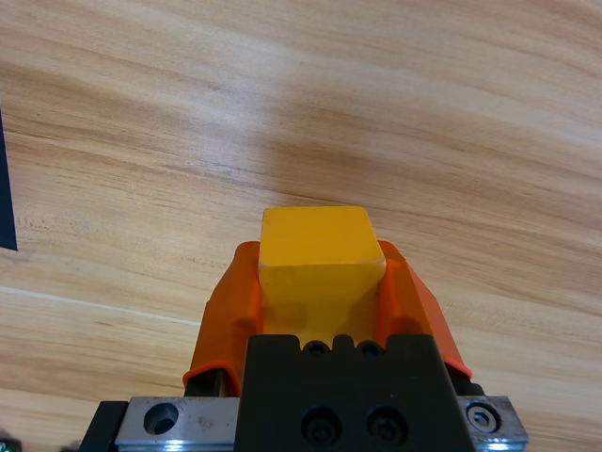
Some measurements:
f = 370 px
**Question:** how far away is the yellow cube @ column 320, row 252 from the camera in this shot
[A] 120 mm [B] 76 mm
**Answer:** A

**Question:** How far does point column 580, row 205 lie from the point of view of this shot?
[A] 289 mm [B] 190 mm
**Answer:** B

**Question:** How far from point column 145, row 204 is the yellow cube @ column 320, row 252?
[A] 112 mm [B] 220 mm
**Answer:** A

**Question:** Guess how far point column 333, row 188 is from the lens.
[A] 185 mm [B] 106 mm
**Answer:** A

